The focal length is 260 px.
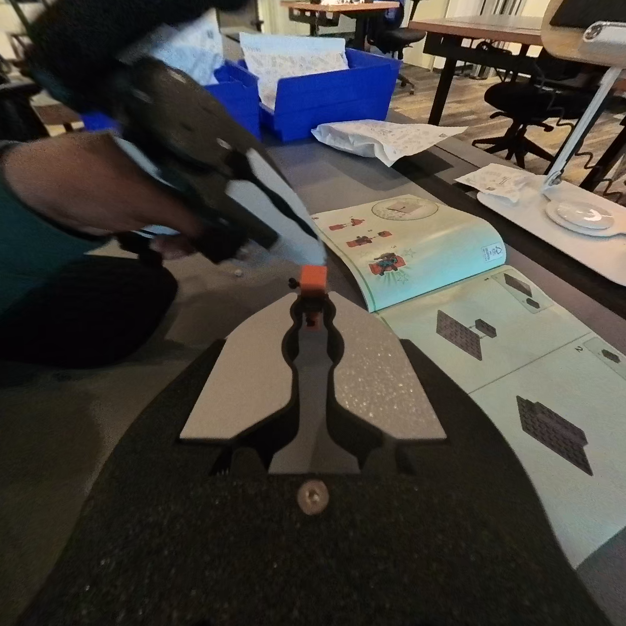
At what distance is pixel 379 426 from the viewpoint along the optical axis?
0.066m

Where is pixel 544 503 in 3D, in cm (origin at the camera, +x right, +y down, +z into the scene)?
(14.2, 11.7, 16.2)

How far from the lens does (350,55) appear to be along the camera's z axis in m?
0.638

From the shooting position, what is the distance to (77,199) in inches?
5.98

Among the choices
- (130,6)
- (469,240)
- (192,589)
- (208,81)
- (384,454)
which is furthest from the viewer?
(208,81)

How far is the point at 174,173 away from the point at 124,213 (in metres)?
0.054

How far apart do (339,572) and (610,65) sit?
47.2cm

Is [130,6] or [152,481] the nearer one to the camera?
[152,481]

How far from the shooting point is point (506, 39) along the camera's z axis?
127.1 centimetres

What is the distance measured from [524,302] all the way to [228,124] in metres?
0.300

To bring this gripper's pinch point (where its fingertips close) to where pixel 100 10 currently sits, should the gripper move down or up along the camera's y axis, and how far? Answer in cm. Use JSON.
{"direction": "up", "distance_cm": 10.8}

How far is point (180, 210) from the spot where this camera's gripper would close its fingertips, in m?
0.095

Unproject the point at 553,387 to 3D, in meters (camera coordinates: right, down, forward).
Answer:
(0.190, 0.059, 0.208)

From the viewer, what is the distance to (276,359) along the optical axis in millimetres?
86

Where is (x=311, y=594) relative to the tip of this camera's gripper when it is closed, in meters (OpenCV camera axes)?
(0.000, 0.050, -0.105)

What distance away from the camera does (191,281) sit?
293 millimetres

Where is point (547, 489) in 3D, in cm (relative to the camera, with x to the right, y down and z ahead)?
(14.8, 11.2, 16.6)

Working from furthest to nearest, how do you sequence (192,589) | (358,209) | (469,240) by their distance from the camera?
(358,209) → (469,240) → (192,589)

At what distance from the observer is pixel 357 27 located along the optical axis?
2.615 meters

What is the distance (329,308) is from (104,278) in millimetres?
273

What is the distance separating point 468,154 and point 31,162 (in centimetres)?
60.9

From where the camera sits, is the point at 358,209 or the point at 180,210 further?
the point at 358,209

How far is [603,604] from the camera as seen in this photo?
0.137 m

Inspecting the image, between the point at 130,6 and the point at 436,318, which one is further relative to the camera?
the point at 436,318

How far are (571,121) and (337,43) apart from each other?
323.2 cm

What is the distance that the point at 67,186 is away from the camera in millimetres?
148

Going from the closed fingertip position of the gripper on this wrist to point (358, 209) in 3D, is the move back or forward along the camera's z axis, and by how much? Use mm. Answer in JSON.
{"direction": "forward", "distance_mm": 228}
